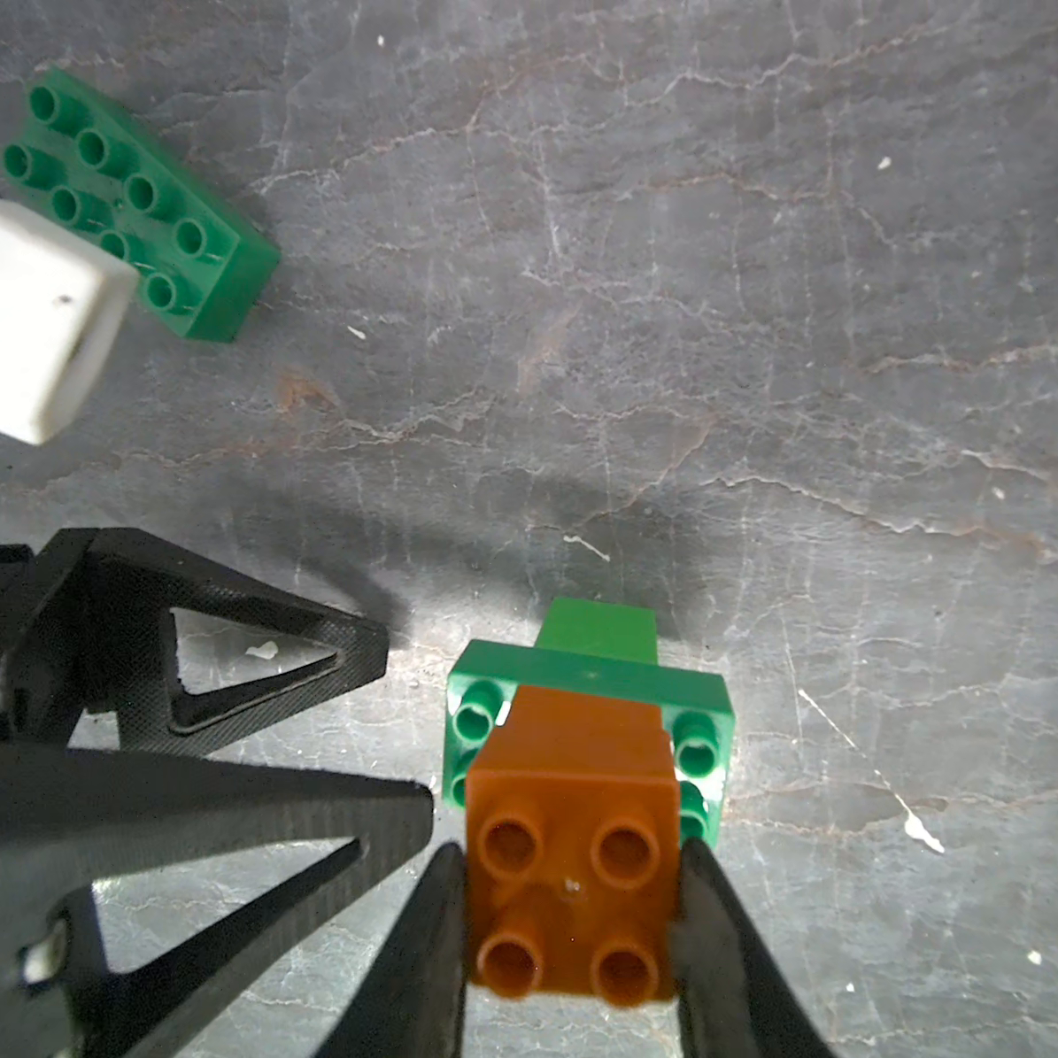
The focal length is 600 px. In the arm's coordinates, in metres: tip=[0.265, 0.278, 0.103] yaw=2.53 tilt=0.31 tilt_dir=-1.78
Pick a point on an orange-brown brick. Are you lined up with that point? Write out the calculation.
Orange-brown brick: pixel (573, 794)
Spot straight below the gripper: (574, 868)
Gap right in the image ≈ 0.001 m
Gap up in the image ≈ 0.016 m
Image right, in the arm's axes = (cos(yaw), sin(yaw)) = (cos(2.53), sin(2.53)) = (-0.819, 0.574)
Image up, in the arm's axes = (-sin(yaw), cos(yaw)) = (-0.574, -0.819)
Move = gap right * image right + gap up * image up = 0.001 * (-0.819, 0.574) + 0.016 * (-0.574, -0.819) = (-0.010, -0.013) m
New position = tip + move = (0.265, 0.278) + (-0.010, -0.013) = (0.255, 0.265) m
Length of the move = sqrt((-0.010)^2 + (-0.013)^2) = 0.016 m
Lined up (within 0.02 m)? 0.016 < 0.02, so yes
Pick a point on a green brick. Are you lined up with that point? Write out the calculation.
Green brick: pixel (88, 167)
Spot straight below the gripper: (574, 868)
Gap right in the image ≈ -0.136 m
Gap up in the image ≈ 0.126 m
Image right, in the arm's axes = (cos(yaw), sin(yaw)) = (cos(2.53), sin(2.53)) = (-0.819, 0.574)
Image up, in the arm's axes = (-sin(yaw), cos(yaw)) = (-0.574, -0.819)
Move = gap right * image right + gap up * image up = -0.136 * (-0.819, 0.574) + 0.126 * (-0.574, -0.819) = (0.039, -0.181) m
New position = tip + move = (0.265, 0.278) + (0.039, -0.181) = (0.304, 0.097) m
Length of the move = sqrt(0.039^2 + (-0.181)^2) = 0.185 m
Lined up (within 0.02 m)? 0.185 >= 0.02, so no
